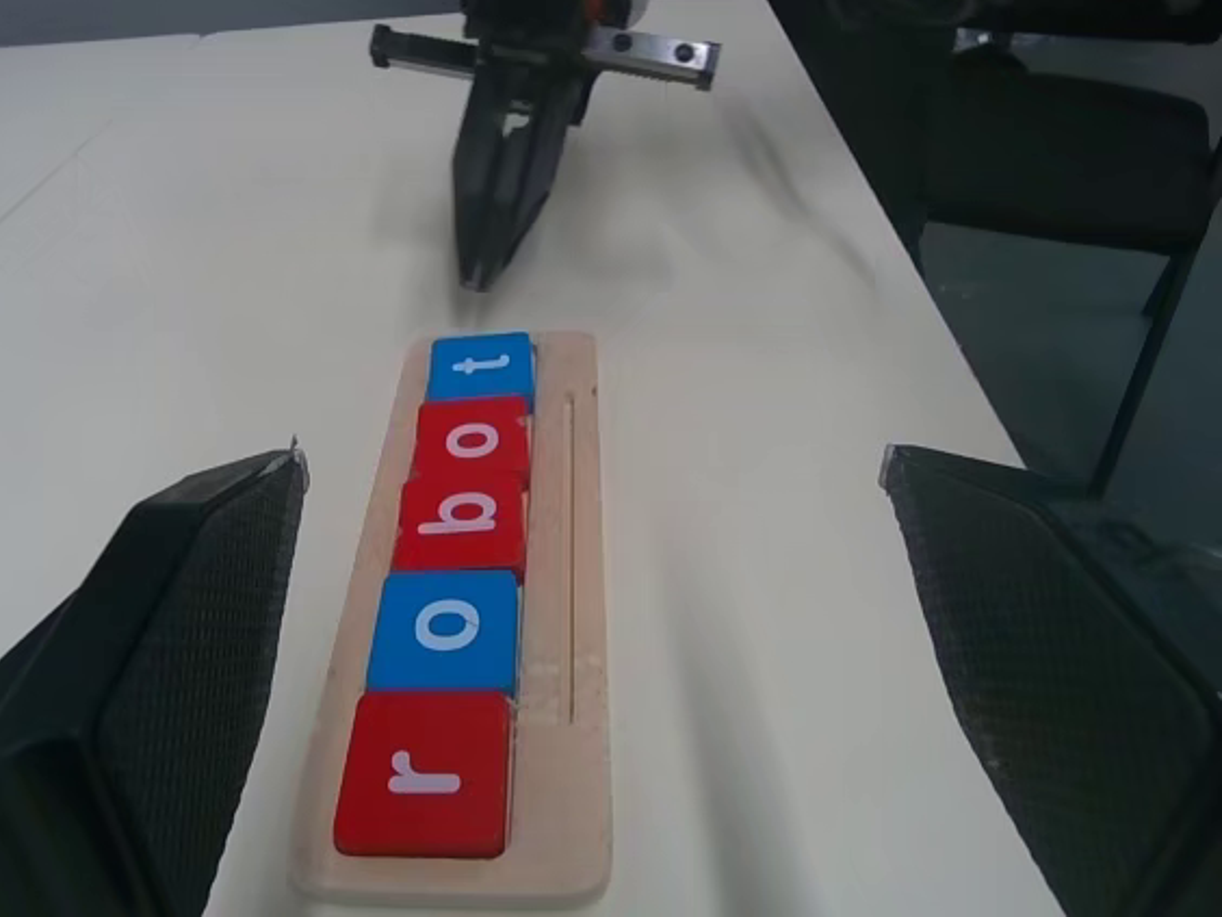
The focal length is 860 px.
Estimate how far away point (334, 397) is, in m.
0.270
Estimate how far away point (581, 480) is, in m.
0.226
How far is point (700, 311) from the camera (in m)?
0.291
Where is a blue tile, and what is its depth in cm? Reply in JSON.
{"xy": [449, 623], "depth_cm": 18.7}
